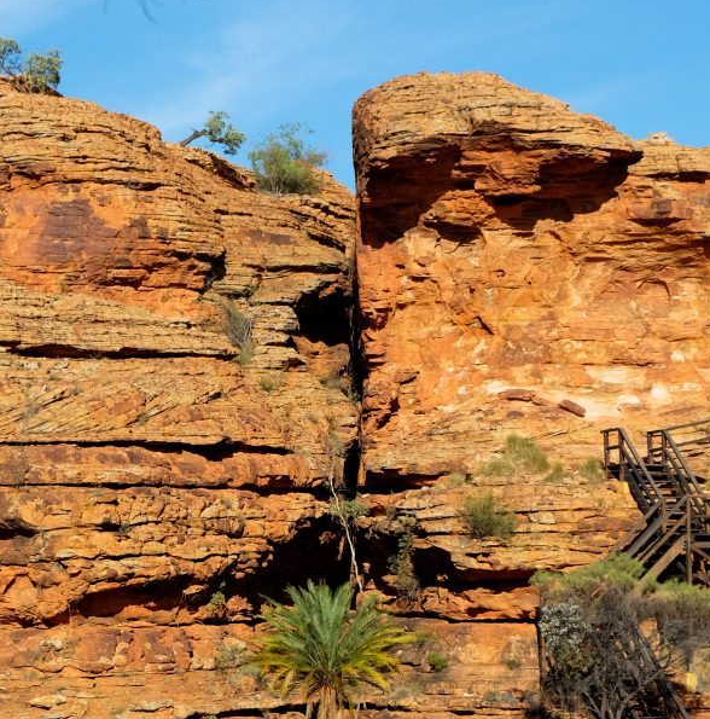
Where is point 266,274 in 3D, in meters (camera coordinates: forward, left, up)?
(26.48, 1.95, 1.85)

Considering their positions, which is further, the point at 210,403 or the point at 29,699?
the point at 210,403

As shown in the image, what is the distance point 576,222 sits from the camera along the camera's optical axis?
81.7 ft

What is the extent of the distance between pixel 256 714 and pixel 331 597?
3387 mm

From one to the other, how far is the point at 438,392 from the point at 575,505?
5581 millimetres

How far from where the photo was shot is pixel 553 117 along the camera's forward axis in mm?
24002

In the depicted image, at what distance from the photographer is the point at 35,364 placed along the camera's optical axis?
21.4 meters

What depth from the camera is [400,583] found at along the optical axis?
21097 millimetres

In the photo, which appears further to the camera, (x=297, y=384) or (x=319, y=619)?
(x=297, y=384)

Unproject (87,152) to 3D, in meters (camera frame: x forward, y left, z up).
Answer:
(24.21, 5.34, 4.12)

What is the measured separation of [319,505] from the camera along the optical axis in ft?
70.3

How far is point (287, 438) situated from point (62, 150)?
767 cm

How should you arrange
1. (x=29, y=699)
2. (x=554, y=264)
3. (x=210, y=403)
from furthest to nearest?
(x=554, y=264) > (x=210, y=403) > (x=29, y=699)

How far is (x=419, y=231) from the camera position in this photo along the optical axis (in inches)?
995

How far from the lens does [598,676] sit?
17.7 m

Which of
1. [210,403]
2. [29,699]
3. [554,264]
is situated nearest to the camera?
[29,699]

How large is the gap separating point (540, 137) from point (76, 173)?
9181 mm

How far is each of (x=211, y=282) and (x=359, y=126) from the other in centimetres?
459

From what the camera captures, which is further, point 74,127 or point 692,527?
point 74,127

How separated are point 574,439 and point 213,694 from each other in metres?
8.77

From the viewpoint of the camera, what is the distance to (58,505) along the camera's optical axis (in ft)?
61.5

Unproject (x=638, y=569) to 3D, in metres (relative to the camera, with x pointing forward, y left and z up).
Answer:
(18.71, -4.42, -3.28)

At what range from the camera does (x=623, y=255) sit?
24.9 meters
